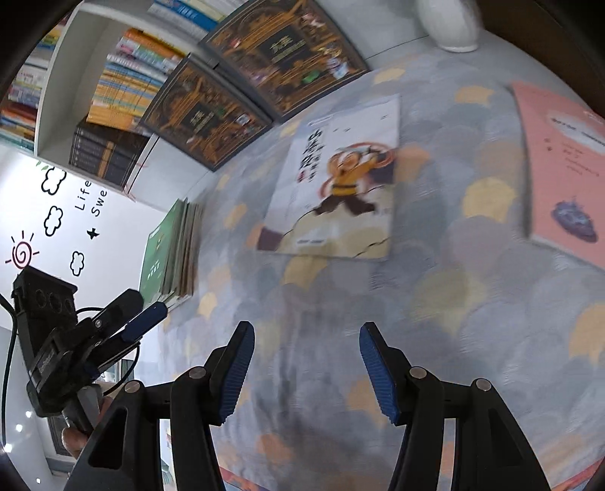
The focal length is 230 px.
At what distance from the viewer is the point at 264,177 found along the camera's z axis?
1.156 ft

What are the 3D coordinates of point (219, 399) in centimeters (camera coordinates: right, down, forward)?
(-2.7, 4.2, 6.2)

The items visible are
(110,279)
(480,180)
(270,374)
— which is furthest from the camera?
(110,279)

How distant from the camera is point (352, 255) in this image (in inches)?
8.36

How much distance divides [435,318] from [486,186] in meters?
0.121

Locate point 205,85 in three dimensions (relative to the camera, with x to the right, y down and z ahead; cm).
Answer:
(-18.1, -33.3, 30.2)

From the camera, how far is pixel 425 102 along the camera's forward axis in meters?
0.201

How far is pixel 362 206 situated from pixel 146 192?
0.662m

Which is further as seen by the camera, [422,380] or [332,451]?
[332,451]

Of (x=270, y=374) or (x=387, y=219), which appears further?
(x=270, y=374)

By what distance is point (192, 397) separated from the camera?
0.194 feet

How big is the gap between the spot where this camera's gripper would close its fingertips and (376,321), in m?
0.078

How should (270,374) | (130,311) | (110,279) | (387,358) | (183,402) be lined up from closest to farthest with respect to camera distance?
(183,402), (387,358), (130,311), (270,374), (110,279)

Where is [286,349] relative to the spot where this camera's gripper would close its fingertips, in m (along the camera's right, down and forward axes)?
(-0.020, 0.049, 0.101)

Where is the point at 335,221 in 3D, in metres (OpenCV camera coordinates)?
(0.031, -0.046, 0.234)

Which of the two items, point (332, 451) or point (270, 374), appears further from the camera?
point (270, 374)

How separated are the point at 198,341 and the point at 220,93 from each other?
0.444 metres

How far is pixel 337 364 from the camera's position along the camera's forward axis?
19.1 centimetres

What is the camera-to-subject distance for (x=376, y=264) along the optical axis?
195mm

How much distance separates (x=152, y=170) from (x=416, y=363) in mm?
698

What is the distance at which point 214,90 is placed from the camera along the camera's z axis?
31.5cm

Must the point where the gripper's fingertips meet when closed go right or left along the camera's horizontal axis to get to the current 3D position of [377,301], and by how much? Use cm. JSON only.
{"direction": "right", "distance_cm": 6.0}

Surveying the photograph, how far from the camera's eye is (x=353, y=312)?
0.197 meters

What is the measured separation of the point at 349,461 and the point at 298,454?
0.059m

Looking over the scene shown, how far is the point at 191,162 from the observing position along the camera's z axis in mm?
511

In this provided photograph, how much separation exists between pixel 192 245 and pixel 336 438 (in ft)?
1.375

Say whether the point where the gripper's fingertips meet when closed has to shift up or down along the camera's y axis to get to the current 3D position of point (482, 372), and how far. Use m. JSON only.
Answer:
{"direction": "down", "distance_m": 0.039}
